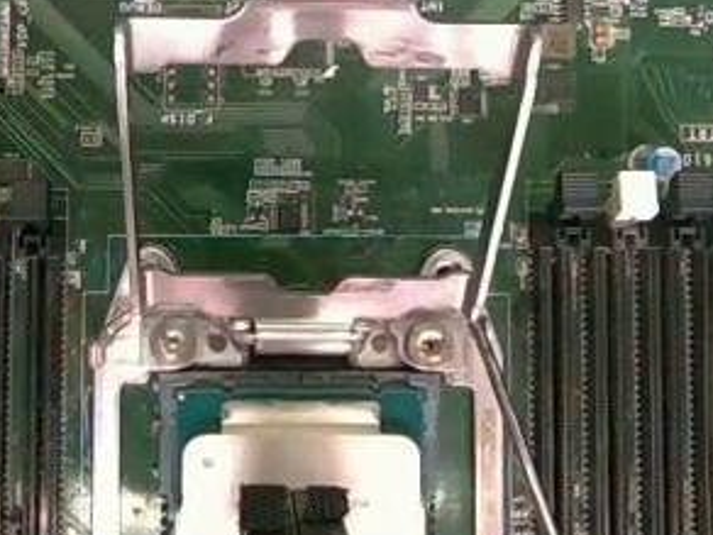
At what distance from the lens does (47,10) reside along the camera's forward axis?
0.175 m

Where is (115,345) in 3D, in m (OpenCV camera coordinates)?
(-0.044, 0.014, 0.177)

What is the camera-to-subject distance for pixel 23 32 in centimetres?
17.4

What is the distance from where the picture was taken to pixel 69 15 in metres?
0.175

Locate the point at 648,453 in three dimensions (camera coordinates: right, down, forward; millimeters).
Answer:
(53, 33, 190)

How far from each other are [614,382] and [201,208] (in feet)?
0.272

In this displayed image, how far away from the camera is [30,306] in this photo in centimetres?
17.5

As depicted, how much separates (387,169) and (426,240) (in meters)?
0.015

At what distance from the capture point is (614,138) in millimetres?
190

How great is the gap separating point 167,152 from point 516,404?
0.263 feet

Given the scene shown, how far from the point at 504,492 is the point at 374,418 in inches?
1.15

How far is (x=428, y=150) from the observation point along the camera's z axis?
186 mm

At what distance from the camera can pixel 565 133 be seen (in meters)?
0.189

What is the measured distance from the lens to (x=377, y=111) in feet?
0.604

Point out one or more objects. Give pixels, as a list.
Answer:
- thin wire locking lever [531, 472]
- cpu cover [328, 30]
